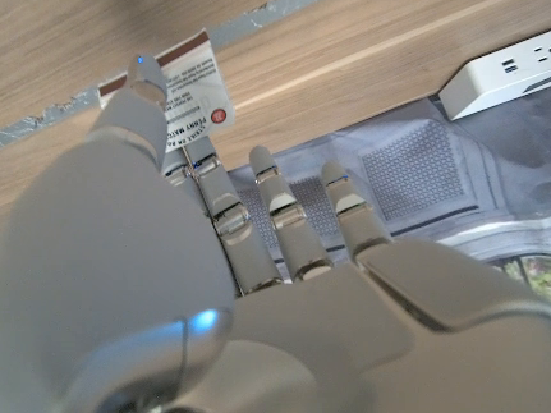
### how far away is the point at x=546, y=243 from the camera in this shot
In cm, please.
42.2 cm.

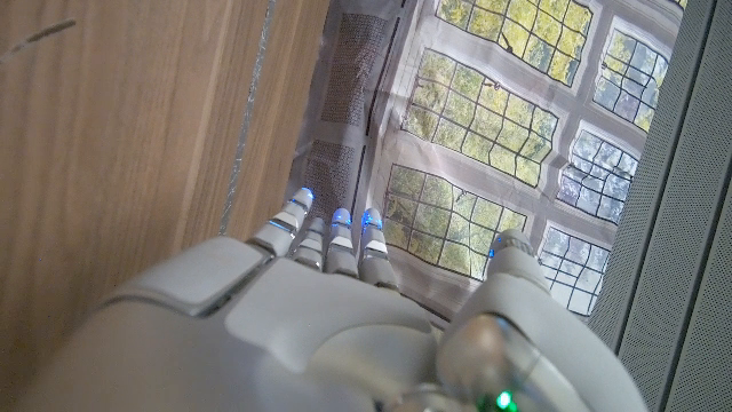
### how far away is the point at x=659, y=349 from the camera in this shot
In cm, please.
103.5 cm.

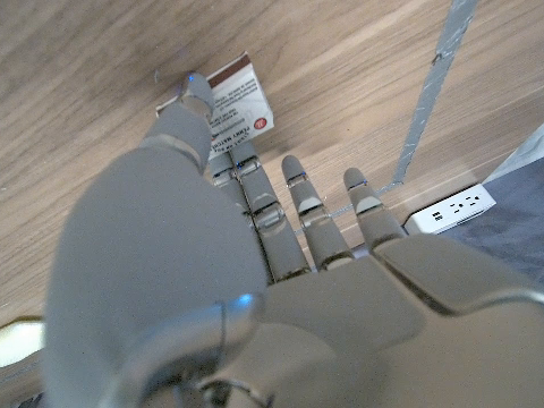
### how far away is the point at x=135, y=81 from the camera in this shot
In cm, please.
11.7 cm.

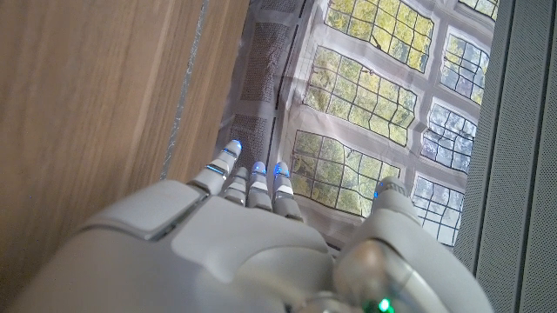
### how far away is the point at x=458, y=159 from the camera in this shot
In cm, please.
64.1 cm.

